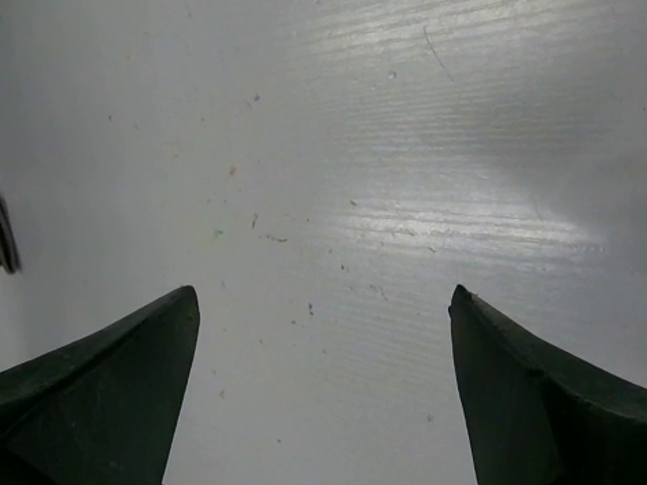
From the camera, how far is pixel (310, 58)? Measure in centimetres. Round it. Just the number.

22

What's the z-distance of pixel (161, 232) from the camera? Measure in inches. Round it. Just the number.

13

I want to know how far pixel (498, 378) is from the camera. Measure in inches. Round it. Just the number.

4

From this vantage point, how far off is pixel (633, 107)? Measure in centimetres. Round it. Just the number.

16

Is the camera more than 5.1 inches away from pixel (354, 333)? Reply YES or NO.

YES

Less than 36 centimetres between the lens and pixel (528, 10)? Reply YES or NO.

YES

